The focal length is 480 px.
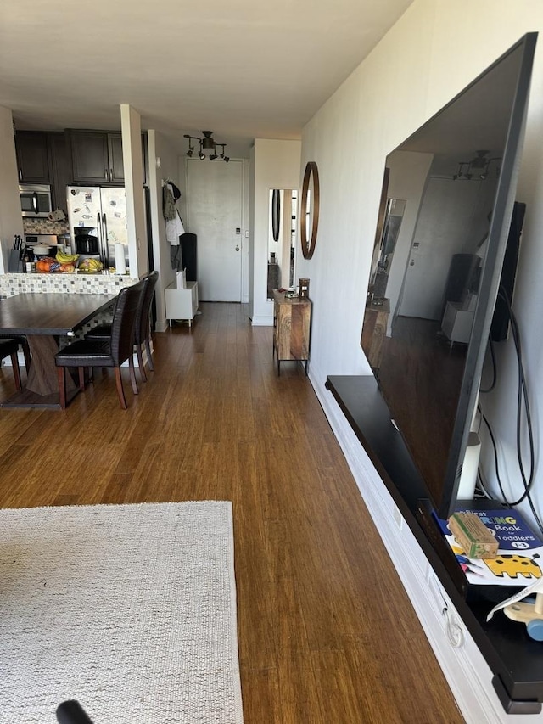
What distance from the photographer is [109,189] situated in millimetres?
5715

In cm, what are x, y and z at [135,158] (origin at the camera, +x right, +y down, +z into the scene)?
(-137, -205, 481)

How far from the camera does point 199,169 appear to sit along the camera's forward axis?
26.2 ft

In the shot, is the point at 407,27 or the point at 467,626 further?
the point at 407,27

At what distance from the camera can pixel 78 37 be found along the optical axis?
2721 millimetres

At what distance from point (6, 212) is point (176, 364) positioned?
226 centimetres

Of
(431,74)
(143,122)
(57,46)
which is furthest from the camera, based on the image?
(143,122)

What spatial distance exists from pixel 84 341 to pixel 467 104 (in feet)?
11.7

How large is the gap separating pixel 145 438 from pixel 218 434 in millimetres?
501

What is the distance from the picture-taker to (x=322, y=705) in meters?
1.53

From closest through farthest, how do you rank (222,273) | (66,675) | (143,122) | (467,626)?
(467,626)
(66,675)
(143,122)
(222,273)

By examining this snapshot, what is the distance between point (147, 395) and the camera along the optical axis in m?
4.06

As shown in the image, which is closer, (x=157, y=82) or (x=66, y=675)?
(x=66, y=675)

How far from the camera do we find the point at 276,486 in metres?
2.75

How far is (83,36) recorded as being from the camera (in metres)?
2.69

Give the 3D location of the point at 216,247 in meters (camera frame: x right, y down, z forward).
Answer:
(-0.95, -1.99, 8.33)

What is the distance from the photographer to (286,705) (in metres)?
1.53

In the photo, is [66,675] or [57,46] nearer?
[66,675]

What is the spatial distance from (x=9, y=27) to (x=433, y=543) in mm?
3208

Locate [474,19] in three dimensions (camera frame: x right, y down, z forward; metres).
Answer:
(0.68, -1.14, 1.60)

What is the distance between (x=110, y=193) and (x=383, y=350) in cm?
495

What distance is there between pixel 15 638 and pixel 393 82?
9.64 ft

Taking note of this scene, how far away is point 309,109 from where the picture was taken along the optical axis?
4344 mm
